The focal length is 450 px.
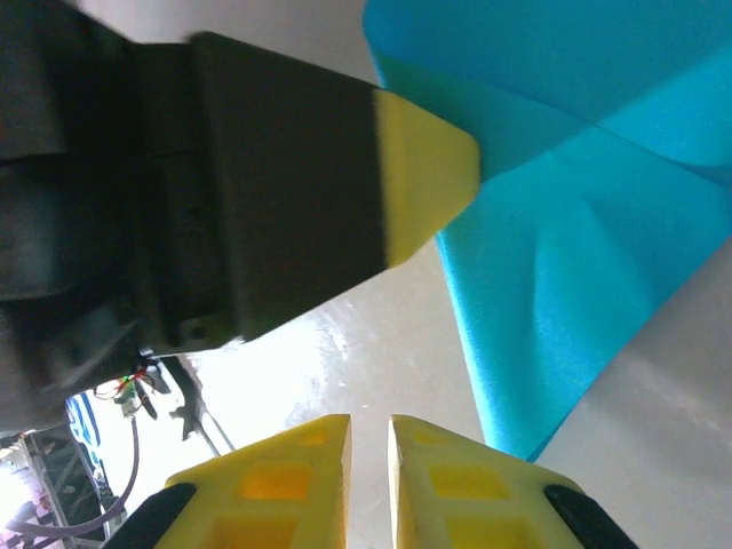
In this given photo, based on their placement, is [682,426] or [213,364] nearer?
[682,426]

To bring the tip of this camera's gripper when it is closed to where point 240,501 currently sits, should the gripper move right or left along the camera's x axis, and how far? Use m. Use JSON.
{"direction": "left", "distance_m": 0.018}

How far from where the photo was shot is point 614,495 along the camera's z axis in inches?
4.50

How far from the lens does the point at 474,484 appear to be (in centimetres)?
7.1

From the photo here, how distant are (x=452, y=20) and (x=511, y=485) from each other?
10.6 centimetres

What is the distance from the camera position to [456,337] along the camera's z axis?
13.8 centimetres

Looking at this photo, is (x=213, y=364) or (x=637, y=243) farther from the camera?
(x=213, y=364)

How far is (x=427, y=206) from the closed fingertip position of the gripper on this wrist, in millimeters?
50

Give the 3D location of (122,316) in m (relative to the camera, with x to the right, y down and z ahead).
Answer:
(-0.050, 0.009, 0.092)

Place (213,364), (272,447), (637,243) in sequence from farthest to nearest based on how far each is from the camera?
(213,364) → (637,243) → (272,447)

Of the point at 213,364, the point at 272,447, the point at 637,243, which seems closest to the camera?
the point at 272,447

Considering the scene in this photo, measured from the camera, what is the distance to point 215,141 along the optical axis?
0.262ft

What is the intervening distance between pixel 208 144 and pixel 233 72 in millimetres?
13

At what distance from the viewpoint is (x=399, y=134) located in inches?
3.47

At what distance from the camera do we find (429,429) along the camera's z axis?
0.271ft

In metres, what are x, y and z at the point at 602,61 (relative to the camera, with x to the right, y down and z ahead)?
(0.049, -0.044, 0.092)

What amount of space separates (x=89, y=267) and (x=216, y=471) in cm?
3.9

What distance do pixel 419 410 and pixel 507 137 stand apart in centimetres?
9.6

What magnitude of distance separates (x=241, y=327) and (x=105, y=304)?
26mm

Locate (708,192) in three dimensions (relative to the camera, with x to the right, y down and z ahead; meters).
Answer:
(0.066, -0.016, 0.085)

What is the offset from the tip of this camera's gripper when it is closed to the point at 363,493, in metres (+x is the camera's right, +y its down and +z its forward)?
(-0.002, 0.063, 0.104)

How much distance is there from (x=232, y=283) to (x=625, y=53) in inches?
3.55

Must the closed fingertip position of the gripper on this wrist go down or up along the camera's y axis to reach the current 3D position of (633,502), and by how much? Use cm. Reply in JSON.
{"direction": "down", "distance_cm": 2.3}

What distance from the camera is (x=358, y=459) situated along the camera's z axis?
194 millimetres

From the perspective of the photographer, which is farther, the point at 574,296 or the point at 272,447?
the point at 574,296

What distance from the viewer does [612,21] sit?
0.089m

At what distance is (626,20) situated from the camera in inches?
3.43
